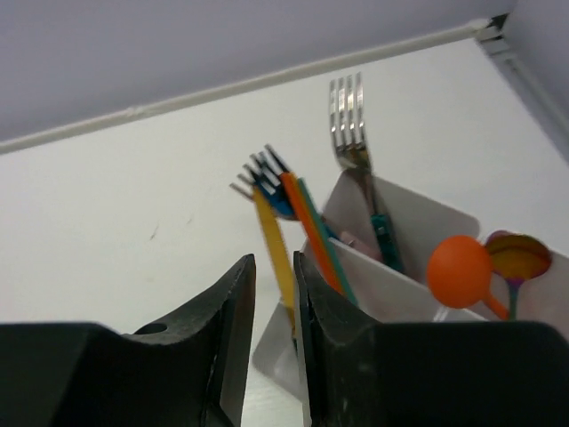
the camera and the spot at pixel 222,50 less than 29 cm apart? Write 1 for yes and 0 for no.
0
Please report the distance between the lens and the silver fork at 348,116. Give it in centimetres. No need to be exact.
22
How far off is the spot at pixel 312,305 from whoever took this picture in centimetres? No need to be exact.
9
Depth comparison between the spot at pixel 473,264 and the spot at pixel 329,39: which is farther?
spot at pixel 329,39
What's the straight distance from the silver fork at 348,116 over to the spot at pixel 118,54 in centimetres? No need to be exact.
37
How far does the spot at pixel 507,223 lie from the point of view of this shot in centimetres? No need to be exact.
34
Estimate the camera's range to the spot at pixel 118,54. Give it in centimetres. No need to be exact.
45
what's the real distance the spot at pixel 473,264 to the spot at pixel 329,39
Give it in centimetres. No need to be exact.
40
